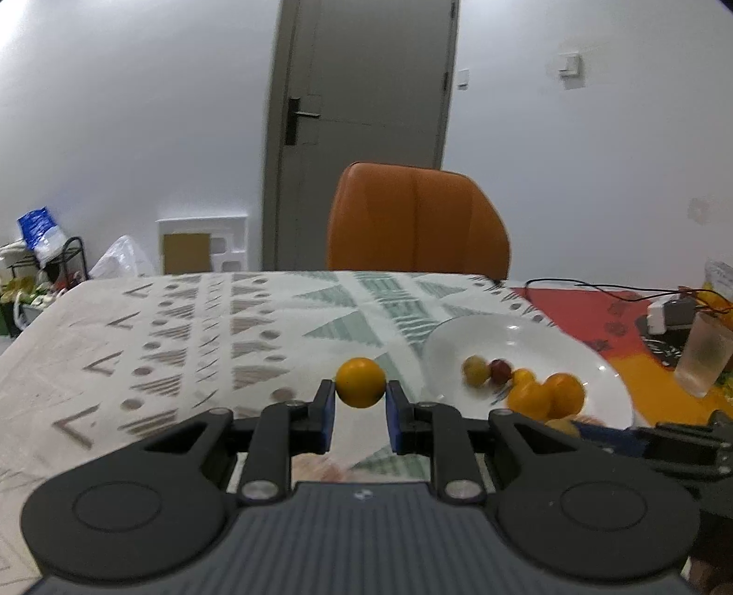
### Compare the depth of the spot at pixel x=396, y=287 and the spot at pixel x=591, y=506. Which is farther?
spot at pixel x=396, y=287

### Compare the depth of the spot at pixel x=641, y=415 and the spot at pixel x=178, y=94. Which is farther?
spot at pixel x=178, y=94

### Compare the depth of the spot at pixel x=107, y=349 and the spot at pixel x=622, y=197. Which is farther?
spot at pixel x=622, y=197

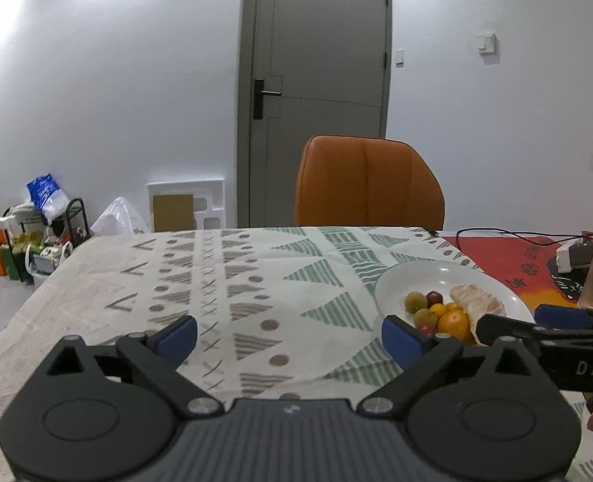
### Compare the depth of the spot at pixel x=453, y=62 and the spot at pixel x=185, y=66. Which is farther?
spot at pixel x=185, y=66

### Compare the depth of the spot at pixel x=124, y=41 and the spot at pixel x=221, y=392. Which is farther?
spot at pixel x=124, y=41

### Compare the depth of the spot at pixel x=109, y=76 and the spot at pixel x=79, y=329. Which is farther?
spot at pixel x=109, y=76

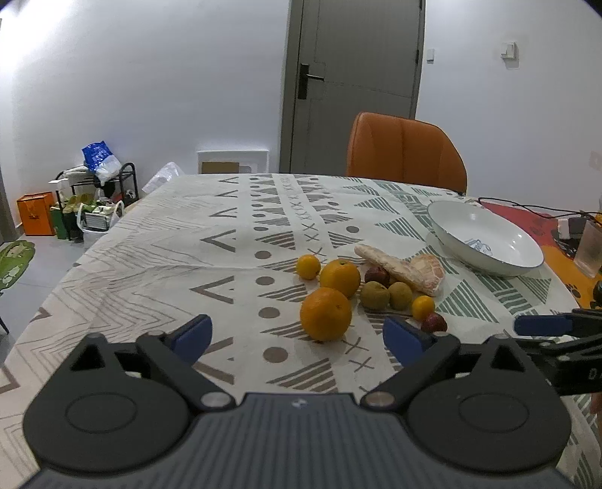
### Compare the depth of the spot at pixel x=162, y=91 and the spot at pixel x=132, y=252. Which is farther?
spot at pixel x=162, y=91

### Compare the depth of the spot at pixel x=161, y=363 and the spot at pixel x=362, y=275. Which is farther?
spot at pixel x=362, y=275

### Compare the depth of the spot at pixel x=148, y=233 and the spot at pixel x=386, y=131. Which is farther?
spot at pixel x=386, y=131

